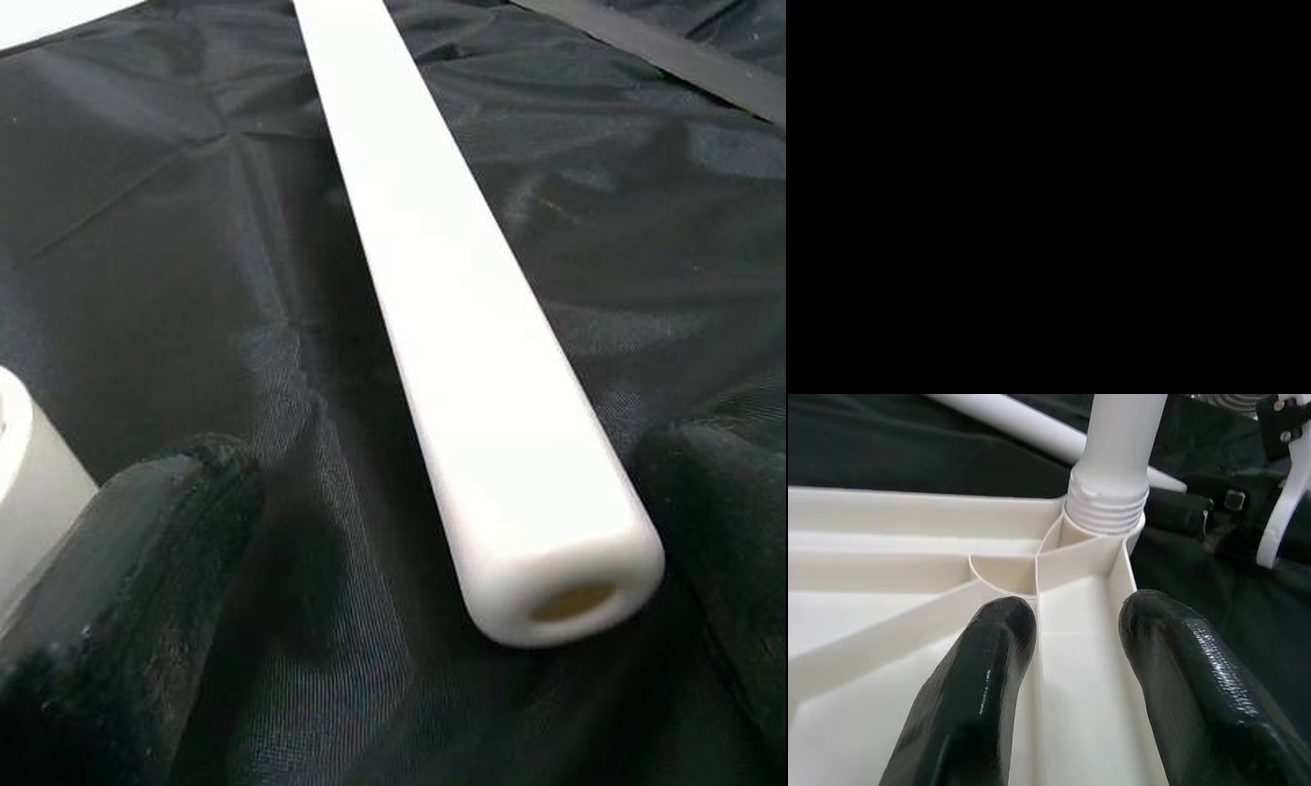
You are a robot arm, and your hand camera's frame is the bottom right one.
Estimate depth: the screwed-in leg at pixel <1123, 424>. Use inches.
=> Roughly 6.8 in from the viewpoint.
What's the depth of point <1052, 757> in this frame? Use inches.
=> Depth: 5.2 in.
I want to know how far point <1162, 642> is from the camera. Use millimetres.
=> It's about 74 mm away.
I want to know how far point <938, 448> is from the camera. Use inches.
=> Somewhere near 10.5 in.
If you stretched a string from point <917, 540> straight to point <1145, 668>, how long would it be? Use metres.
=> They're about 0.161 m apart.
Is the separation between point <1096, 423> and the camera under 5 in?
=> No.
